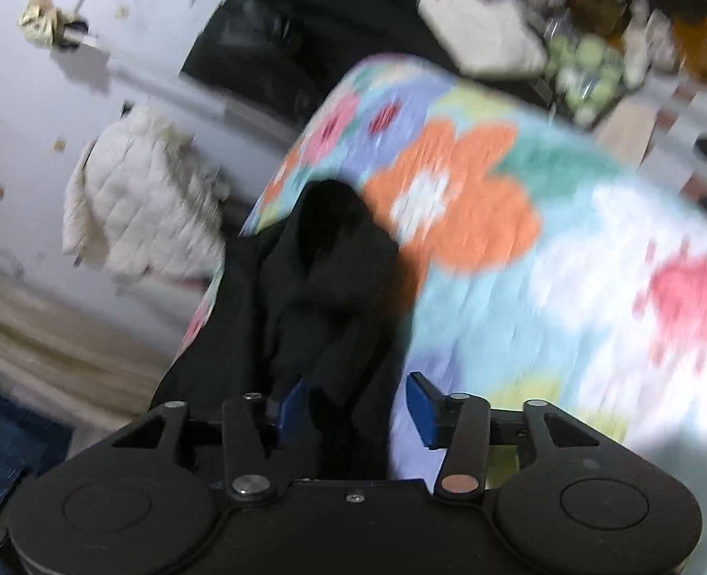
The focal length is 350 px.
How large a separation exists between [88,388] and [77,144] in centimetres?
105.4

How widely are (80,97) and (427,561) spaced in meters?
1.656

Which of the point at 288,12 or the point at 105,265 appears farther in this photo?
the point at 105,265

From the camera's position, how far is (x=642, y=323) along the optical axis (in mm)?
95

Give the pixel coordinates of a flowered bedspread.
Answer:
(526, 239)

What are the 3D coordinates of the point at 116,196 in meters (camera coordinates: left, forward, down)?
(0.726, 0.888, -0.289)

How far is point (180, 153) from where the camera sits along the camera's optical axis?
0.967 meters

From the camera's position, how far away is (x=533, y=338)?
132mm

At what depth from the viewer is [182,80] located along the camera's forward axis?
104.5 centimetres

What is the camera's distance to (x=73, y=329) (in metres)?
1.360

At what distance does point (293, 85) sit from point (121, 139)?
20.73 inches

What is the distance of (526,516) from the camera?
0.144 feet

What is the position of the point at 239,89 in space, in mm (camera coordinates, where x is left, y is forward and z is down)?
(330, 878, -578)

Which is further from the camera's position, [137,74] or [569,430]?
[137,74]

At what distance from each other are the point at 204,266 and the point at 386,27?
0.841 m

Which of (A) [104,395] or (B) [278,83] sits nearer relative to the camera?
(B) [278,83]

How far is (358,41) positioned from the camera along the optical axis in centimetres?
74.4

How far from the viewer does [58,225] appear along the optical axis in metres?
1.226
